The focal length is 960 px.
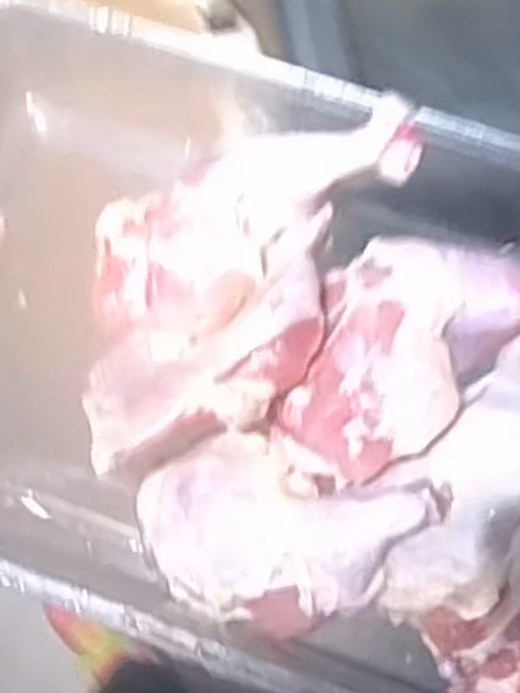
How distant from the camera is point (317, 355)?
47.5cm

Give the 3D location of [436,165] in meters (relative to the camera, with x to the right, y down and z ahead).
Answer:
(0.101, -0.104, 0.560)

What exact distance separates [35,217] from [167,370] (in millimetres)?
148

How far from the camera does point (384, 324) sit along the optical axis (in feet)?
1.580

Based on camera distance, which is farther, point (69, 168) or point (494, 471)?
point (69, 168)

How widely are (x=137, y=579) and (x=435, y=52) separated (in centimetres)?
67.5

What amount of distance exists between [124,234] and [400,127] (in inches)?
6.05

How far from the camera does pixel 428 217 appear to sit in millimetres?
556

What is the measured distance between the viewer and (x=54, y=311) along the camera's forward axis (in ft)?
1.775

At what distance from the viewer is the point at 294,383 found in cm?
46.8

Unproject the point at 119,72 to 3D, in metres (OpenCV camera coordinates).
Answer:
(-0.078, -0.153, 0.543)

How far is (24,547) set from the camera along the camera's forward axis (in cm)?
49.1

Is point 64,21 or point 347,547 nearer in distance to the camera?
point 347,547

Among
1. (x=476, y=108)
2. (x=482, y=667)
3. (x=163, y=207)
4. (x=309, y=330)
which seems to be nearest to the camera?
(x=482, y=667)

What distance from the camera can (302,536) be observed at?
17.81 inches

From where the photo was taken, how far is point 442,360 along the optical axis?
18.55 inches

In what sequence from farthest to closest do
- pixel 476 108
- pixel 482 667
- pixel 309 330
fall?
pixel 476 108 > pixel 309 330 > pixel 482 667

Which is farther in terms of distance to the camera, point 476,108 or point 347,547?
point 476,108

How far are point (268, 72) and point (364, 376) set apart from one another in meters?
0.180

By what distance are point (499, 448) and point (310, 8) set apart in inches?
18.72

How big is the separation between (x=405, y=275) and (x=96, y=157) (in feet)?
0.649

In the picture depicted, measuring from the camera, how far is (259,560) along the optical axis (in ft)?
1.482

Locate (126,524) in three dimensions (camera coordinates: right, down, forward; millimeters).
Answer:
(-70, 93, 497)
